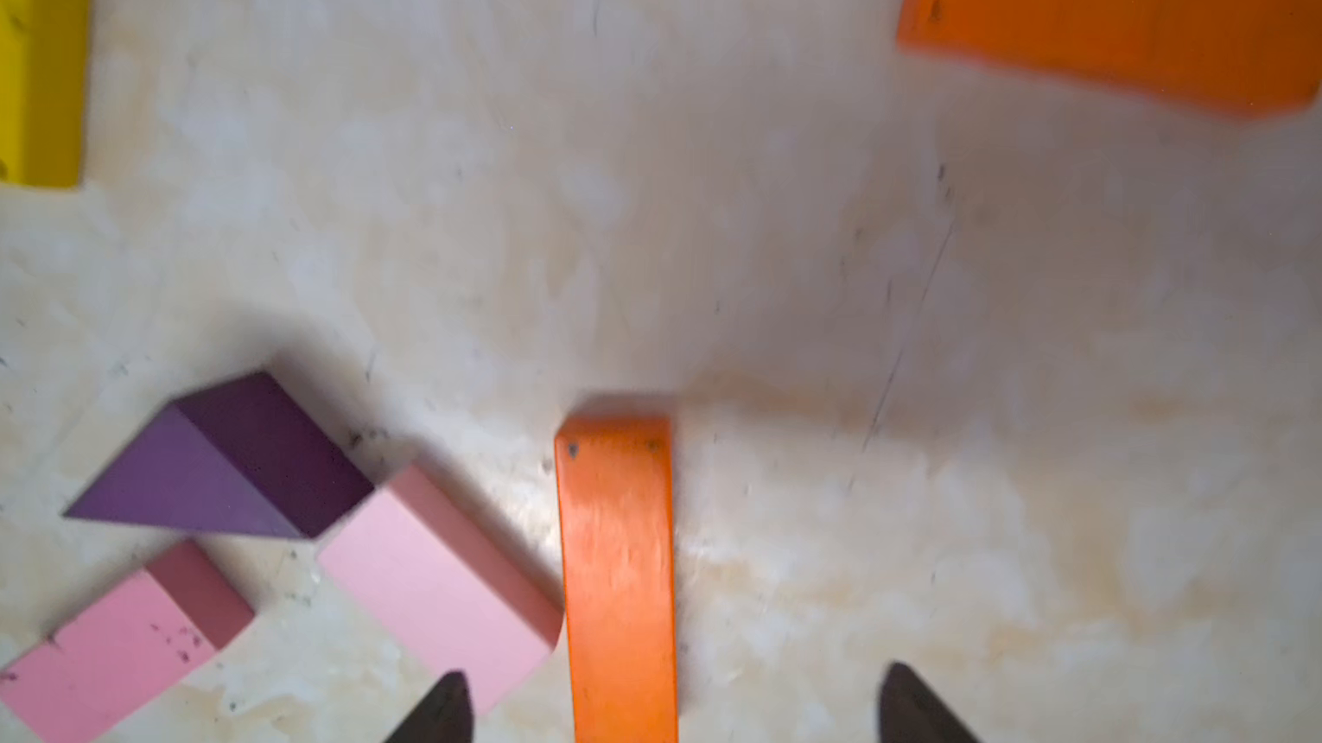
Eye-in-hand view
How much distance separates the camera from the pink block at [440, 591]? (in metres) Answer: 0.152 m.
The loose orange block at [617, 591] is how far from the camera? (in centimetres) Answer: 15.3 cm.
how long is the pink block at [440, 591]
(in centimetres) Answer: 6.0 cm.
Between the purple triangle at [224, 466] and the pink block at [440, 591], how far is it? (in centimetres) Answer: 5.7 cm.
